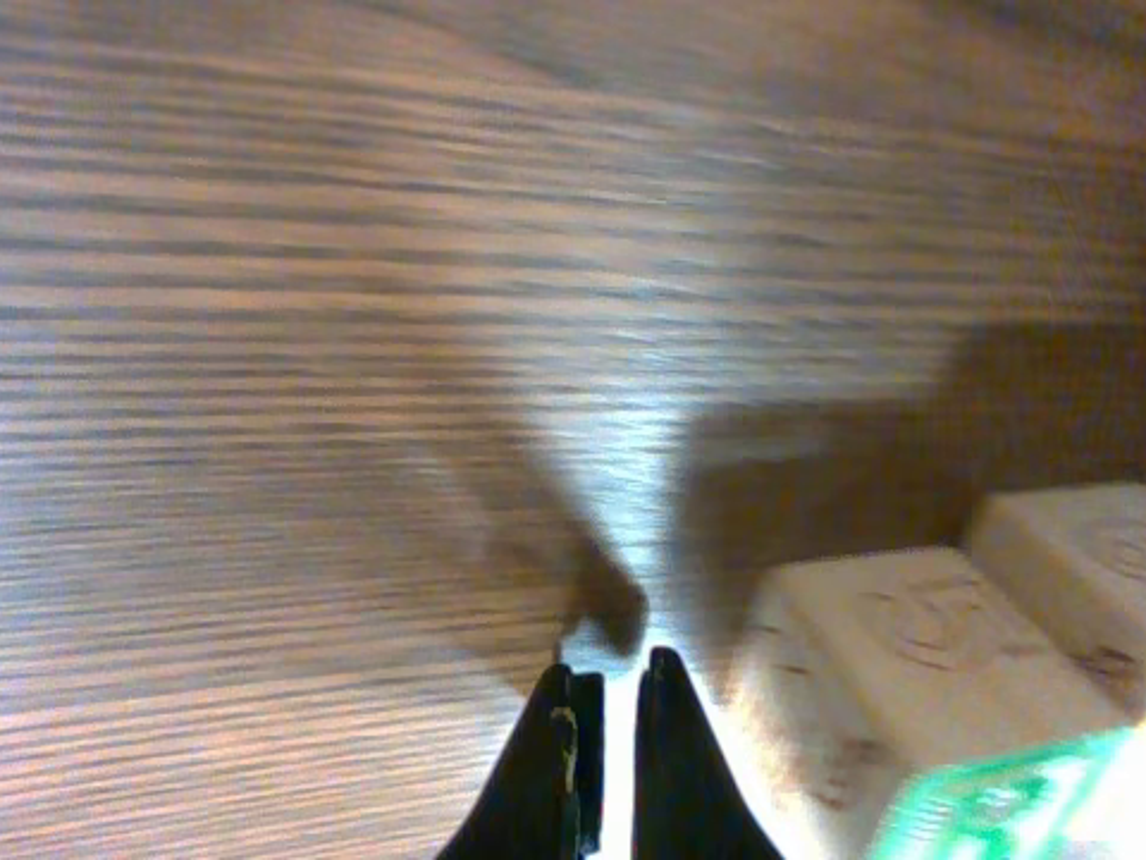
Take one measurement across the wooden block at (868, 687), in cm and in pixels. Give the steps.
True size ≈ 3.5 cm
Endpoints: (757, 744), (1015, 613)
Size in the image = √((1015 - 757)² + (744 - 613)²) = 289 px
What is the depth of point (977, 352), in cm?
9.0
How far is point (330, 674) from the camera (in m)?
0.087
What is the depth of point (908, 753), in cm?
7.3
